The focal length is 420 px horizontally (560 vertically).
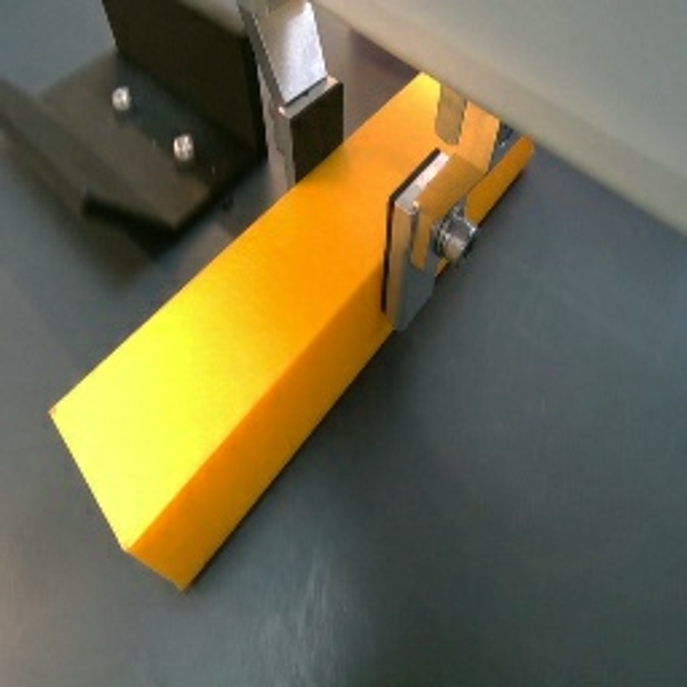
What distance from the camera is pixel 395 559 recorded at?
0.413 feet

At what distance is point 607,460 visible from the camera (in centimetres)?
13.8

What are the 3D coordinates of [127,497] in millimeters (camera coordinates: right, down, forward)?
(-46, 26, 93)

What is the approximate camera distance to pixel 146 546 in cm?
9.2

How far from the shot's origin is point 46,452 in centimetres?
14.3

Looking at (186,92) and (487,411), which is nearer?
(487,411)

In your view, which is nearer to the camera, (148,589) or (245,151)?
(148,589)

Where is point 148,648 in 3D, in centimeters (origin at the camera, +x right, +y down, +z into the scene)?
(-5.3, 6.5, 11.7)

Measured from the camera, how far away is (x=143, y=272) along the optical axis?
17.8cm

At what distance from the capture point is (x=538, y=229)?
0.601 ft

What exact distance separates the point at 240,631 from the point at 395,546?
4.9 cm

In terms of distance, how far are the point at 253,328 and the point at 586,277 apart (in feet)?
0.457

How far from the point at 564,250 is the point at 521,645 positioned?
12.1 centimetres

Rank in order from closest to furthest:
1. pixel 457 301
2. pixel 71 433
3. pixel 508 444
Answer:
pixel 71 433 < pixel 508 444 < pixel 457 301

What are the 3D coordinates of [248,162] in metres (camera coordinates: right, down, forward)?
(-0.042, -0.065, 0.199)

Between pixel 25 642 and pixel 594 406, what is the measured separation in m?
0.188

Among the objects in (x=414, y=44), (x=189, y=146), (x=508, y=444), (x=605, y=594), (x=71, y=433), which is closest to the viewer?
(x=414, y=44)

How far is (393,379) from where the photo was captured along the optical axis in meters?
0.153

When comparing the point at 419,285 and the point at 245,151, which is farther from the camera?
the point at 245,151

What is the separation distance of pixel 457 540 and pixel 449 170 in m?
0.082

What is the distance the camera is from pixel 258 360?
108mm

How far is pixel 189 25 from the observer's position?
0.185 meters

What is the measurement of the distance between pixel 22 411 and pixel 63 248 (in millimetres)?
62
